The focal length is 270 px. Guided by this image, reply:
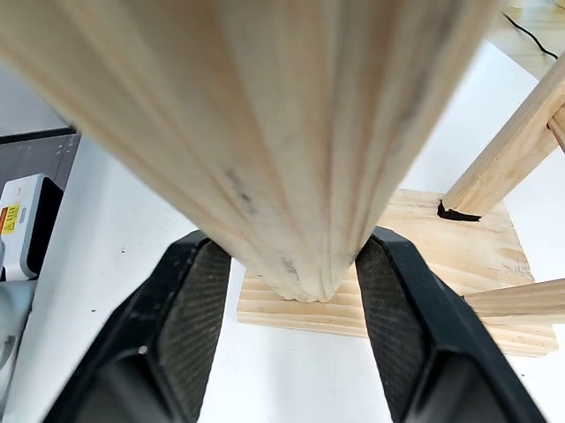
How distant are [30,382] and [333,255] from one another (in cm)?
26.2

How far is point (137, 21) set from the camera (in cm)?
3.5

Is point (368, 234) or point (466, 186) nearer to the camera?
point (368, 234)

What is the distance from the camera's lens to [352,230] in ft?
0.226

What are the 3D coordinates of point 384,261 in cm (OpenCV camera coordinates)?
(2.4, 1.1, 6.9)

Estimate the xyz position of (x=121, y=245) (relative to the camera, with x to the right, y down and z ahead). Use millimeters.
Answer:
(-161, 25, 259)

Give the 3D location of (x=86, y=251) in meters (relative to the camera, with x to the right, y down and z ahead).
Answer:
(-0.192, 0.030, 0.256)

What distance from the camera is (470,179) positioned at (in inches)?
8.30

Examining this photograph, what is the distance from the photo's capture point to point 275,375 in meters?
0.195

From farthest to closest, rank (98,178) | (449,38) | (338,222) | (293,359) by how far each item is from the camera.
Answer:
(98,178) > (293,359) > (338,222) > (449,38)

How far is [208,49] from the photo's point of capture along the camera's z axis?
0.037 meters

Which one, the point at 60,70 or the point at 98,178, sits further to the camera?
the point at 98,178

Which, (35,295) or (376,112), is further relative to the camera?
(35,295)

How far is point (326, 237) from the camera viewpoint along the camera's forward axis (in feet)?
0.225

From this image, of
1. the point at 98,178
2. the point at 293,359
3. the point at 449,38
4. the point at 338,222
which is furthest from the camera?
the point at 98,178

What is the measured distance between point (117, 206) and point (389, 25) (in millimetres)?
316

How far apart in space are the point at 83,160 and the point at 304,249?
1.190 ft

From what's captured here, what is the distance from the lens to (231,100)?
0.043m

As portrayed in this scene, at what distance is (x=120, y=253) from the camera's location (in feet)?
0.834

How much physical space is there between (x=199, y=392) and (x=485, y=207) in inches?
9.78

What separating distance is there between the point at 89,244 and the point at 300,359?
0.736 ft

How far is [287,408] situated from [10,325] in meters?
0.225

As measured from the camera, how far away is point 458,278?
7.96 inches
